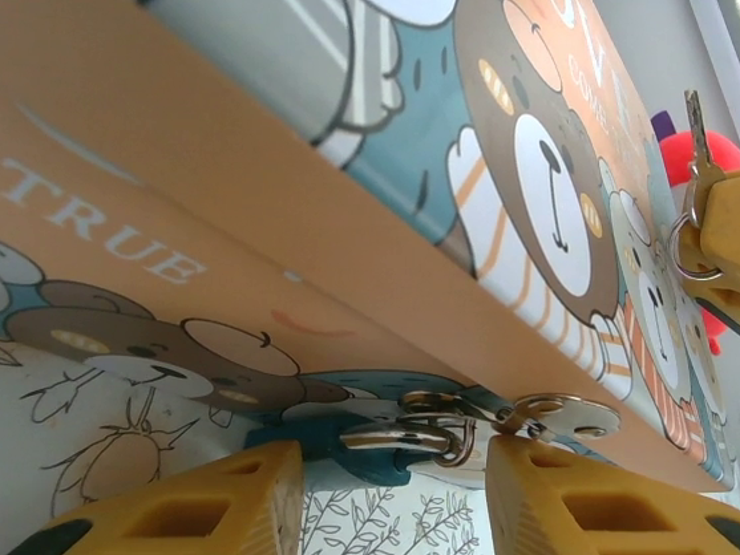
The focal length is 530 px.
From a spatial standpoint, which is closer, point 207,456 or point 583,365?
point 583,365

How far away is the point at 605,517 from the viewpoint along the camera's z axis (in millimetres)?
72

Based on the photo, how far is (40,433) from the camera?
0.266 feet

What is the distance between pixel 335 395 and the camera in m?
0.090

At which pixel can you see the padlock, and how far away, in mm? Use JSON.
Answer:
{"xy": [383, 465], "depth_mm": 99}

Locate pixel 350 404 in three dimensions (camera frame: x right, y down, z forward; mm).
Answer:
(-3, 22, 93)

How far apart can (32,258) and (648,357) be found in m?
0.088

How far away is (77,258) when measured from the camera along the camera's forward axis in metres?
0.058

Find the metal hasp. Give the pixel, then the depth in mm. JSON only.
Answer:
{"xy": [563, 417], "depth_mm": 74}

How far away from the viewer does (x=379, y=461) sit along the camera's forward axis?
99 mm

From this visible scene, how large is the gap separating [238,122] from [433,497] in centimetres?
13.8

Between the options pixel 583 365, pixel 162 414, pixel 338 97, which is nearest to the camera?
pixel 338 97

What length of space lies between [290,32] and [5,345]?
73mm

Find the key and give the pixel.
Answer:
[698, 130]

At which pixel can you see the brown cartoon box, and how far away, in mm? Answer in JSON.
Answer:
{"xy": [231, 202], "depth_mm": 42}

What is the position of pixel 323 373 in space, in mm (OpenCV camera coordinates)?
(-7, 15, 81)

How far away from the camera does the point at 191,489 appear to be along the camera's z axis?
7.4 centimetres

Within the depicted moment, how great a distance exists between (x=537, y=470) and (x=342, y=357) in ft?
0.109

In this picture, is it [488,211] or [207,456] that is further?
[207,456]

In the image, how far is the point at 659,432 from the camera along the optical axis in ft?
0.263

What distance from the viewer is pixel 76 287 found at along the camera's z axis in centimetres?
6.4
